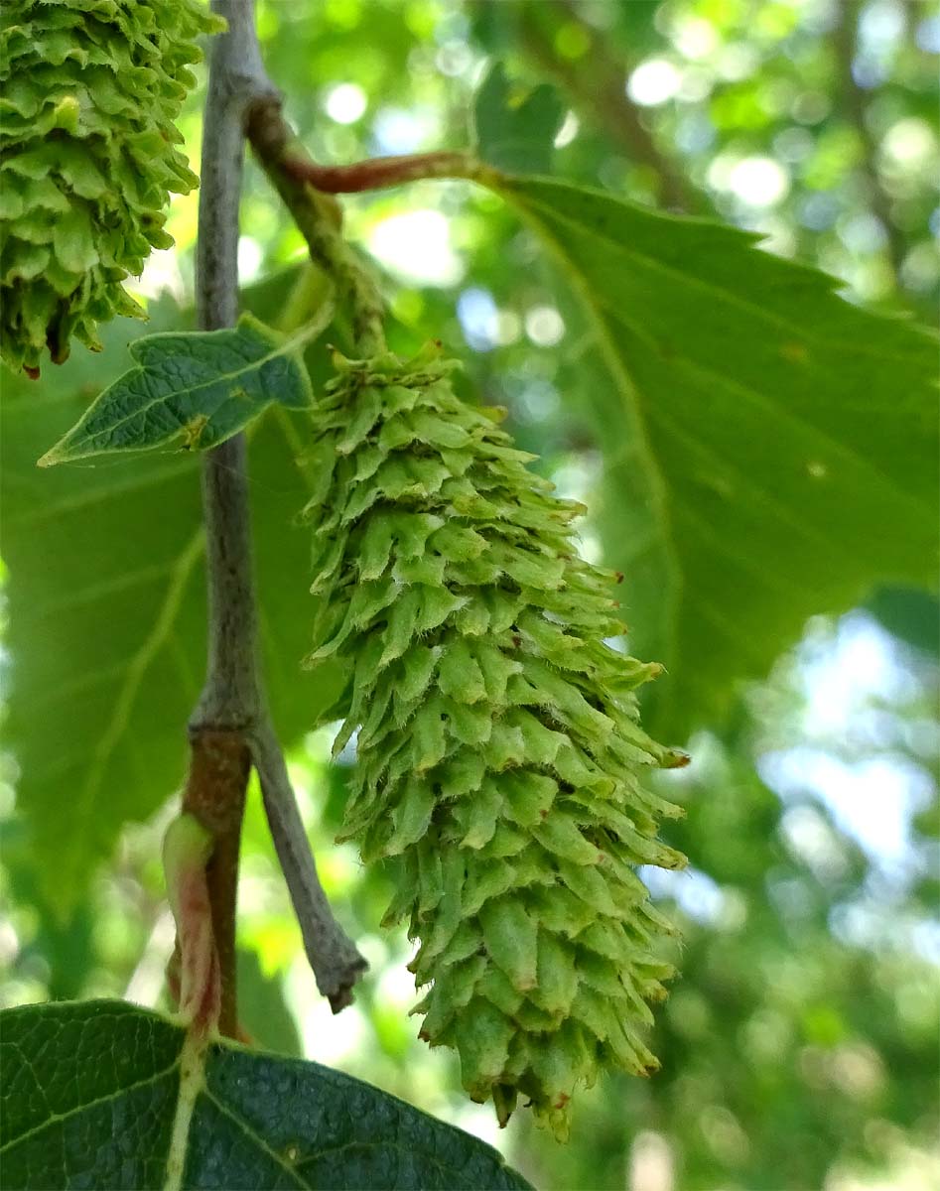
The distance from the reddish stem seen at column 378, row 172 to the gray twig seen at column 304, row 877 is 29 mm.
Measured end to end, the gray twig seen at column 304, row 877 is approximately 10 mm.
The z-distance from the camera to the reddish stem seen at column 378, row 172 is 73 mm.
